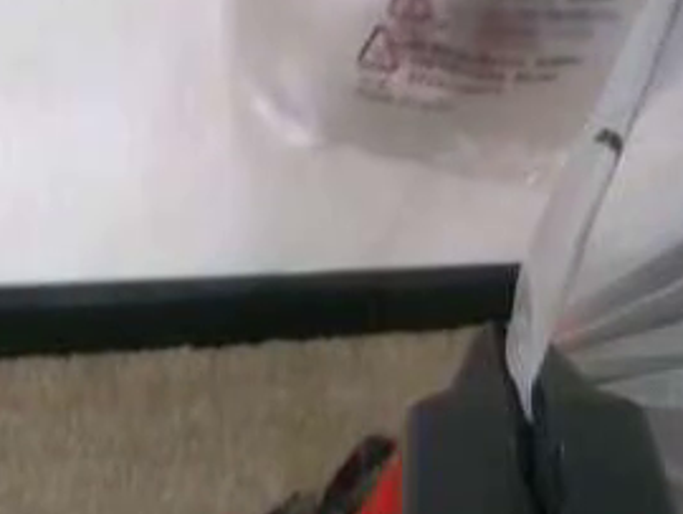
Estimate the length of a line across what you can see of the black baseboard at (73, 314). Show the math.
True size: about 4.1 cm
Opposite edges: (72, 286), (75, 352)
Size in pixels = sqrt((75 - 72)^2 + (352 - 286)^2) = 66 px
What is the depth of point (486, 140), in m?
0.408
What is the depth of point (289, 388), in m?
0.568
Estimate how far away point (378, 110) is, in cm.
39.0
